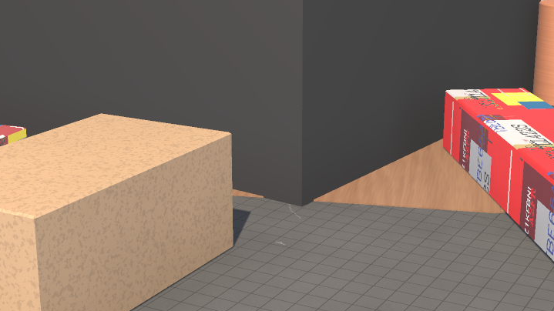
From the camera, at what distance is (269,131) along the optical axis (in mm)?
474

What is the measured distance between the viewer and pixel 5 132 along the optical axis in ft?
1.516

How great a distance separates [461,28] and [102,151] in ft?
0.938

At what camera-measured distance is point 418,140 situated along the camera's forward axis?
563 millimetres

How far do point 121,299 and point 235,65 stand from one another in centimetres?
16.0

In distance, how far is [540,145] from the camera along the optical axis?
1.463ft

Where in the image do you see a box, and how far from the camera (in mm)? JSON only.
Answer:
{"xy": [552, 177], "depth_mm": 400}

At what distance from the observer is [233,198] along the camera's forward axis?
48.4cm

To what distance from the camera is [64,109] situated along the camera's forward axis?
0.561 m

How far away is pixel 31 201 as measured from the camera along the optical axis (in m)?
0.322

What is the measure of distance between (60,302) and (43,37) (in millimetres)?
268

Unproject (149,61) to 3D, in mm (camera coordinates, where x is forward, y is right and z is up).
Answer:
(511, -68, 50)

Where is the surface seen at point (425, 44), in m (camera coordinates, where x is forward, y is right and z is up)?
(0.551, 0.086, 0.064)

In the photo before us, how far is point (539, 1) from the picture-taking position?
2.239 ft
